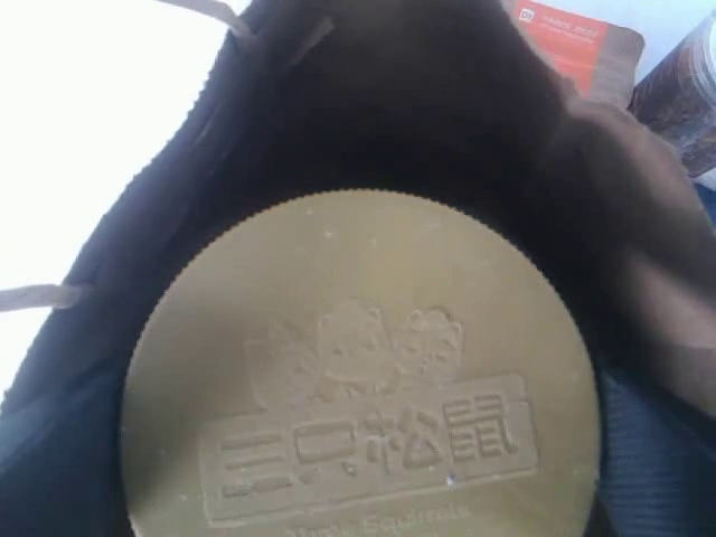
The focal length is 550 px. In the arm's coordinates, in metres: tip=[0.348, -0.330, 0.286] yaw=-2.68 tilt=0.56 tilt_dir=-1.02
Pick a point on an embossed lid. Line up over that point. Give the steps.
Embossed lid: at (358, 379)
Going straight down, the gripper lands at: (364, 390)
Offset right in the image ≈ 0.000 m
Offset up in the image ≈ 0.004 m
Image right, in the arm's axes = (cos(yaw), sin(yaw)) = (cos(-2.68), sin(-2.68)) = (-0.895, -0.445)
Image up, in the arm's axes = (-sin(yaw), cos(yaw)) = (0.445, -0.895)
Move = offset right * image right + offset up * image up = 0.000 * (-0.895, -0.445) + 0.004 * (0.445, -0.895) = (0.002, -0.004) m
Target = tip + move = (0.348, -0.330) + (0.002, -0.004) = (0.350, -0.334) m
Length of the move = sqrt(0.002^2 + (-0.004)^2) = 0.004 m
Lined up before the move (within 0.02 m)? 0.004 < 0.02, so yes
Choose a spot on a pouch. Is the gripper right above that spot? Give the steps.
Pouch: at (570, 35)
Going straight down, the gripper lands at: (364, 390)
Offset right in the image ≈ 0.139 m
Offset up in the image ≈ 0.234 m
Image right, in the arm's axes = (cos(yaw), sin(yaw)) = (cos(-2.68), sin(-2.68)) = (-0.895, -0.445)
Image up, in the arm's axes = (-sin(yaw), cos(yaw)) = (0.445, -0.895)
Move = offset right * image right + offset up * image up = 0.139 * (-0.895, -0.445) + 0.234 * (0.445, -0.895) = (-0.020, -0.271) m
Target = tip + move = (0.348, -0.330) + (-0.020, -0.271) = (0.328, -0.601) m
Length of the move = sqrt((-0.020)^2 + (-0.271)^2) = 0.272 m
Lined up (within 0.02 m)? 0.272 >= 0.02, so no
